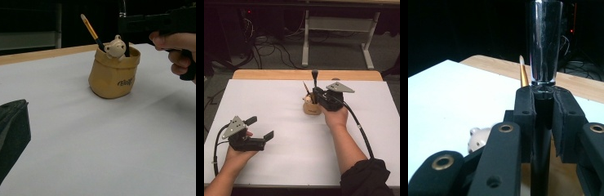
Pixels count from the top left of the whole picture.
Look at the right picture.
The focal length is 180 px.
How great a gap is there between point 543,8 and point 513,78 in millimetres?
296

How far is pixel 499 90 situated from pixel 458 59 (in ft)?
3.629

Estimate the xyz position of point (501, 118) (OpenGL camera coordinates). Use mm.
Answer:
(-6, -31, -283)

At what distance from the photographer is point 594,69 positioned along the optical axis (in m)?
1.697

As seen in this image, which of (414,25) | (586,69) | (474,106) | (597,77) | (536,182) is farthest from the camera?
(586,69)

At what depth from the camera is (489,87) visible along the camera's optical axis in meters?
0.365

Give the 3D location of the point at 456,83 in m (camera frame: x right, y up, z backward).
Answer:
(-0.105, 0.031, -0.399)

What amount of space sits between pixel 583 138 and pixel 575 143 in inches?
0.43

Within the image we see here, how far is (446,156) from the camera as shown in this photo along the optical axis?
0.063 m

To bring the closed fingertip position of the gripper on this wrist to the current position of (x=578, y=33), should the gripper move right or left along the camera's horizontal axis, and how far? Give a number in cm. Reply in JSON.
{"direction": "right", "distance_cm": 69.4}

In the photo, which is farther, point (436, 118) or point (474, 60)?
point (474, 60)

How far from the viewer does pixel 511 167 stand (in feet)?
0.171

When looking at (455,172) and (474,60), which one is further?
(474,60)

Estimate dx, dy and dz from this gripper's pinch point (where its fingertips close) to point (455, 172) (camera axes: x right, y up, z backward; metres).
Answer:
(-0.038, -0.017, 0.053)

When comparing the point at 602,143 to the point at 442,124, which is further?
the point at 442,124

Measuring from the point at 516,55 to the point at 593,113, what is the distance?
50.17 inches

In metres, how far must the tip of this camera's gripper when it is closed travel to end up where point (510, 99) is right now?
0.210

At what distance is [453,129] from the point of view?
0.918 feet

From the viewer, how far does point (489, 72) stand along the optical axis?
1.369ft

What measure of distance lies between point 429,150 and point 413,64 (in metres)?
1.025

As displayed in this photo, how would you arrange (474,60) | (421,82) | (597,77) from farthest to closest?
1. (597,77)
2. (474,60)
3. (421,82)

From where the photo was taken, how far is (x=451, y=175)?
5.6 cm

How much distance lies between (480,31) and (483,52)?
171 millimetres

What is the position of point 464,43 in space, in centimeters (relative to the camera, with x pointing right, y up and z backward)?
(-30.1, 40.5, -136.7)

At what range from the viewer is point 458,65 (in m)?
0.478

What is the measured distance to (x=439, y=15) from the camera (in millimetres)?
1182

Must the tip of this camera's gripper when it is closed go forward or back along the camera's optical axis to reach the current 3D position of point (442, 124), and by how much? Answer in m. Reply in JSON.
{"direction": "forward", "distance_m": 0.184}
